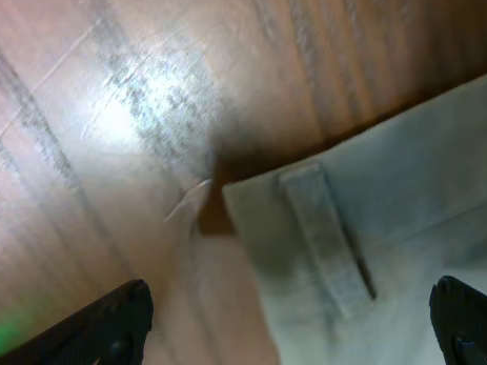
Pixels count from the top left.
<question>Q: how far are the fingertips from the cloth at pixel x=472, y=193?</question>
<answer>The distance from the fingertips to the cloth at pixel x=472, y=193 is 6.8 centimetres.</answer>
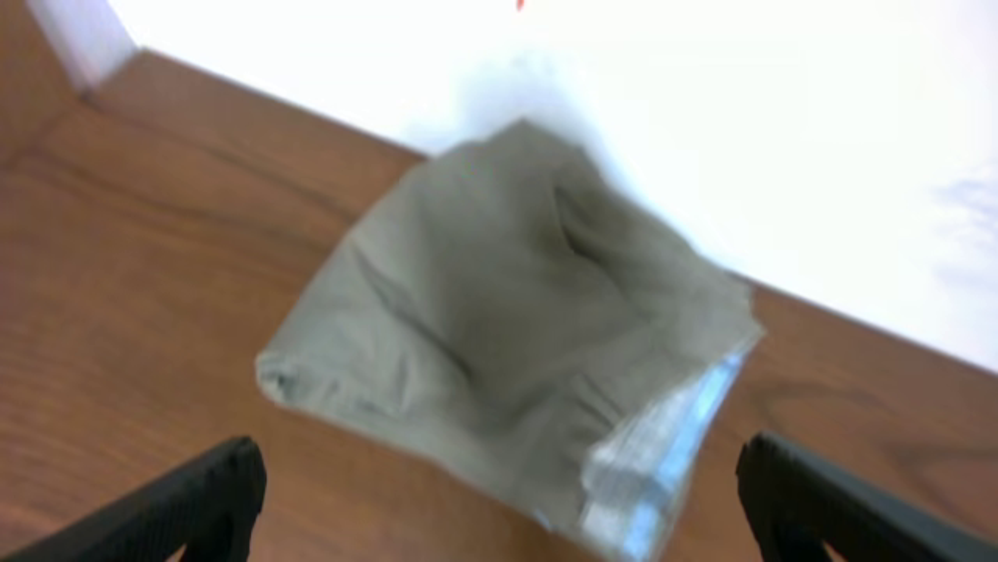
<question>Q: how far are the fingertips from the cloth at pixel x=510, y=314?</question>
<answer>The distance from the fingertips to the cloth at pixel x=510, y=314 is 25.3 centimetres.</answer>
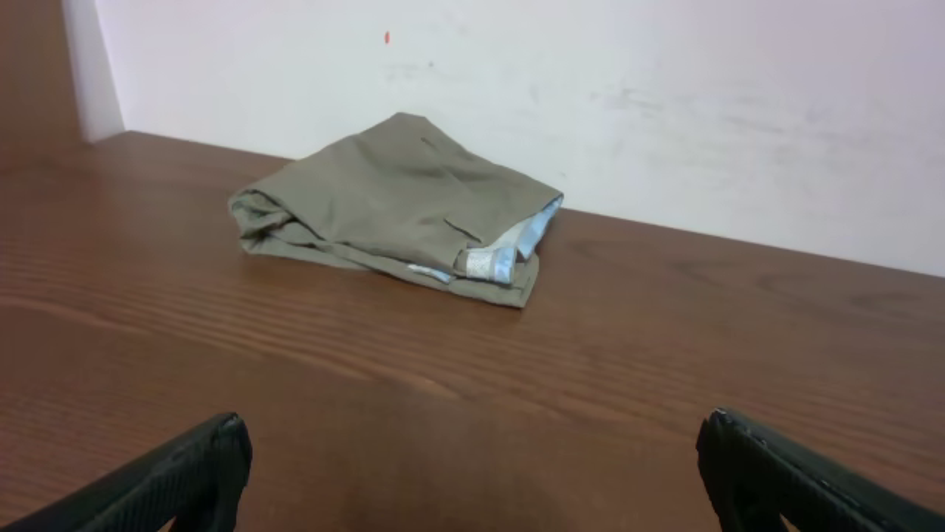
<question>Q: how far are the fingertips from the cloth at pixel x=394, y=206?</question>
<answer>The distance from the fingertips to the cloth at pixel x=394, y=206 is 40.2 centimetres.</answer>
